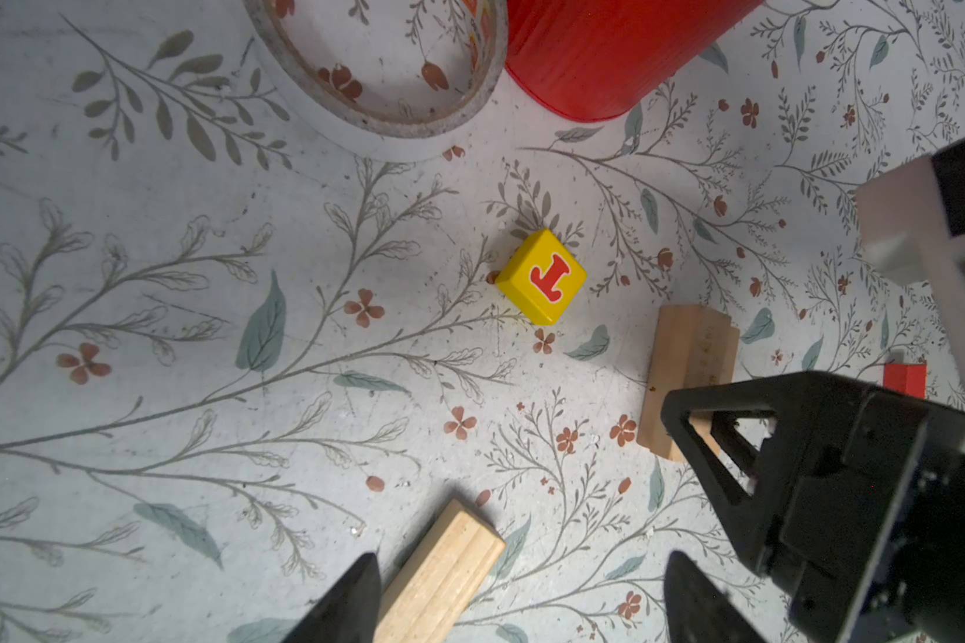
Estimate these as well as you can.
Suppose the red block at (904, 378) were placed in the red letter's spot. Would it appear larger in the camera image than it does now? yes
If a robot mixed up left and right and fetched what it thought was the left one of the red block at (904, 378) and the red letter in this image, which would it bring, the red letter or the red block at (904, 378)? the red block
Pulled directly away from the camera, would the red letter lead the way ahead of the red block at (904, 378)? no
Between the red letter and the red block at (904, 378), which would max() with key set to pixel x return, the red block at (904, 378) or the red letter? the red block
